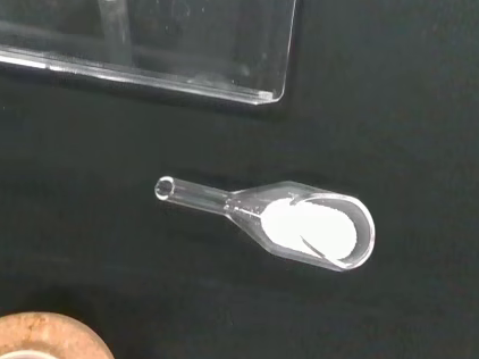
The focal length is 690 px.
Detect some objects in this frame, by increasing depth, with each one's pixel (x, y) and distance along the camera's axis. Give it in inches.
1. clear glass scoop: [297, 222]; 13.0 in
2. white powder: [329, 231]; 13.1 in

